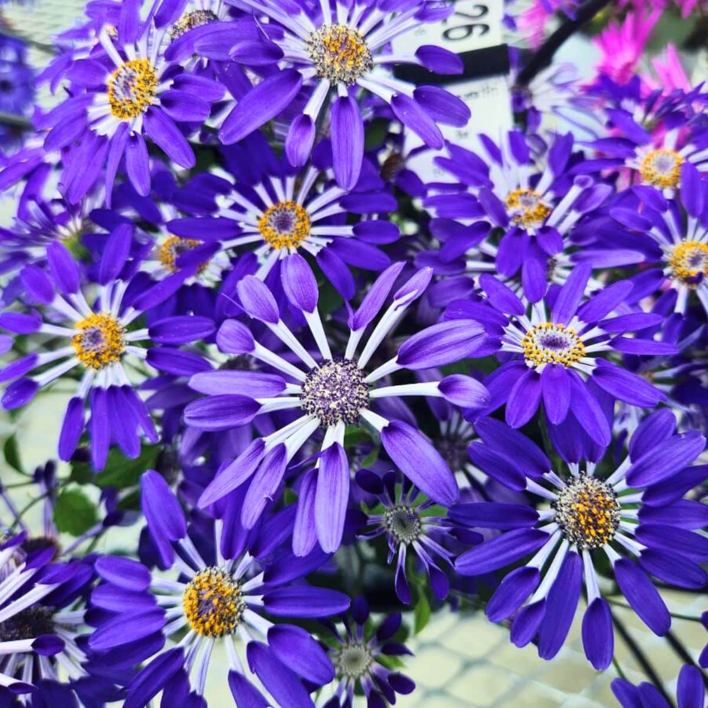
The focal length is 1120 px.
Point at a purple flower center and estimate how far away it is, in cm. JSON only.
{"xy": [336, 392], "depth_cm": 19.2}
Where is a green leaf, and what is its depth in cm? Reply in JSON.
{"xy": [127, 468], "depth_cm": 22.9}
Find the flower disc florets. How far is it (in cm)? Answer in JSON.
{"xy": [213, 602], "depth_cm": 20.3}
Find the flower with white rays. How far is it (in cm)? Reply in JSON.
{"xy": [328, 397], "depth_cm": 19.2}
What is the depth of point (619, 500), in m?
0.200
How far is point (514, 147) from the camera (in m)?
0.235
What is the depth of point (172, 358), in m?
0.205
